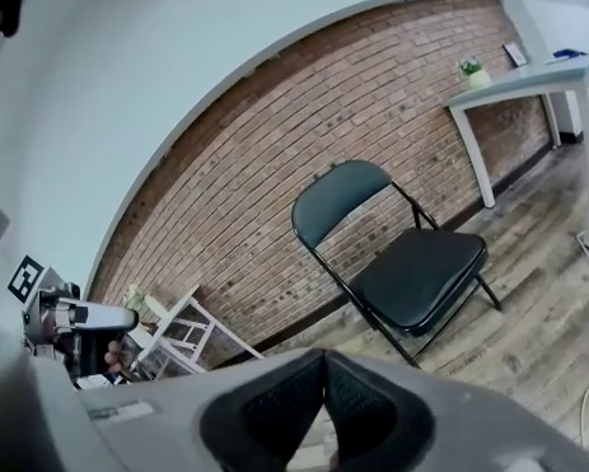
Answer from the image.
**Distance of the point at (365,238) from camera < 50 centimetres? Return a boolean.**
False

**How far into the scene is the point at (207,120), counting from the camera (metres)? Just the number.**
0.948

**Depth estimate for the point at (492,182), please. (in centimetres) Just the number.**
90.6

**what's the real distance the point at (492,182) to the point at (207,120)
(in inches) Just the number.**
71.9

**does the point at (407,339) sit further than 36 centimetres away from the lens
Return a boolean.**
True

